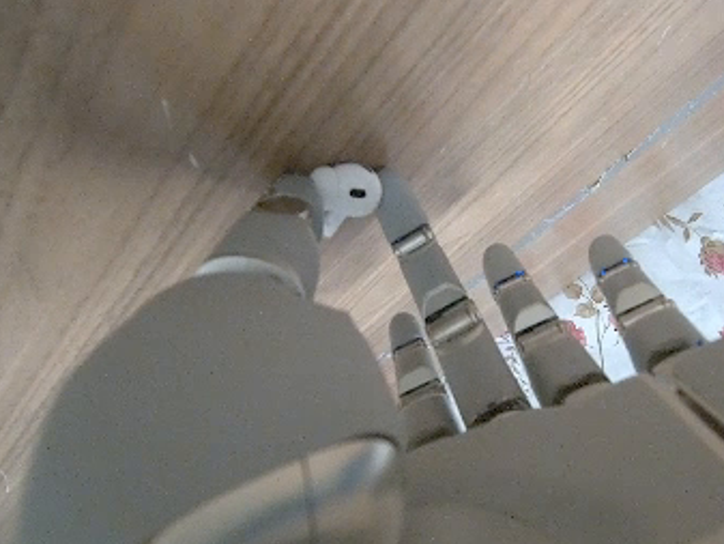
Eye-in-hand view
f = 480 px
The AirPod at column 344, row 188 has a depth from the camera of 15 centimetres.
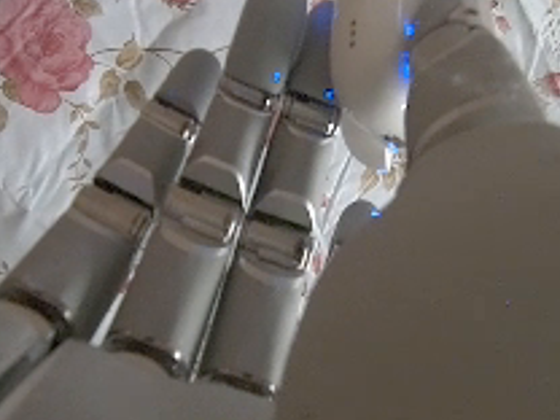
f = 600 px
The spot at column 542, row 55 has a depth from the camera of 61 centimetres.
